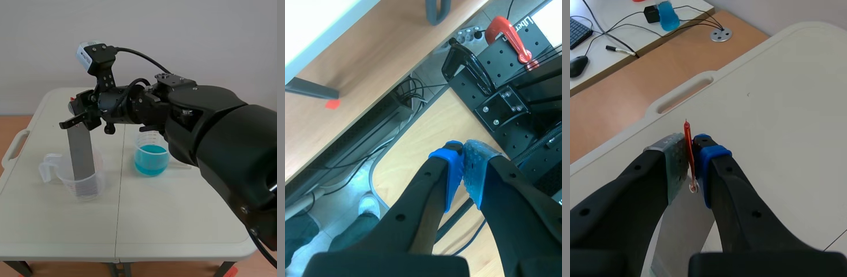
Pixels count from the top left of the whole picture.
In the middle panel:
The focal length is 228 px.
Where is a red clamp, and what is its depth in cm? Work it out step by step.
Location: (508, 36)
Opposite edges: (488, 25), (531, 54)
Size in the image = sqrt((531 - 488)^2 + (54 - 25)^2) = 52 px
Actual size ≈ 9.7 cm
Distance from the camera = focal length * actual size / size in the image = 228 * 9.7 / 52 = 42.5 cm
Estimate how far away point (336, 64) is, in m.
0.42
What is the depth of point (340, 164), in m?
0.64
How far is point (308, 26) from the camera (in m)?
0.20
